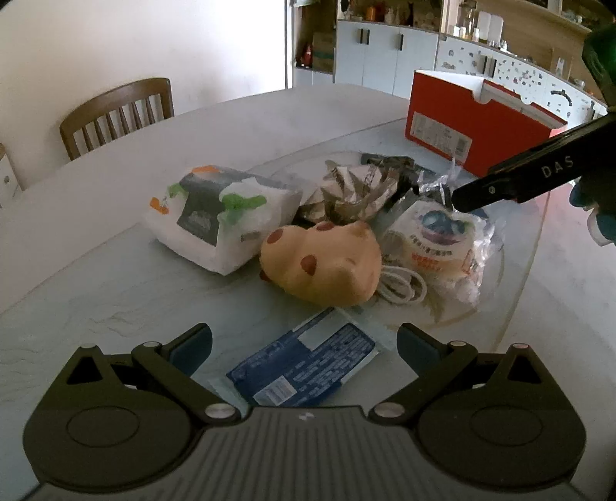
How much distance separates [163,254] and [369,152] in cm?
27.8

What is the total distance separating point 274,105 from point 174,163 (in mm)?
254

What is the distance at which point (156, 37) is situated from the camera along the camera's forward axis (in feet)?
2.446

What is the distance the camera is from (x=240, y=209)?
0.183 meters

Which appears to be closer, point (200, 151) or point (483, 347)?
point (483, 347)

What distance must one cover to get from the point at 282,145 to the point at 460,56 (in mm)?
2009

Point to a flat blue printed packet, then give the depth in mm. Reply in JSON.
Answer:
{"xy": [304, 366], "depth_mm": 144}

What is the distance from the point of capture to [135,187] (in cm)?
29.6

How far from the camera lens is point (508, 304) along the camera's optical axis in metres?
0.187

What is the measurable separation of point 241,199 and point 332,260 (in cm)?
7.6

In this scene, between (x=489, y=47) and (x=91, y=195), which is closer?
(x=91, y=195)

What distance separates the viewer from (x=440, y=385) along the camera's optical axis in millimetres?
66

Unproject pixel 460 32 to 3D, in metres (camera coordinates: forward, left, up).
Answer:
(1.415, -1.156, 1.669)

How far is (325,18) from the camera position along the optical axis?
2137 mm

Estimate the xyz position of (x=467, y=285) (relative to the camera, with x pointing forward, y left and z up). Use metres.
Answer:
(0.163, -0.104, -0.019)

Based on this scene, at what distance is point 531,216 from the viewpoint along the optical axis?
27.5cm

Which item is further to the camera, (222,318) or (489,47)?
(489,47)

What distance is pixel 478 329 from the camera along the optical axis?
0.173 metres
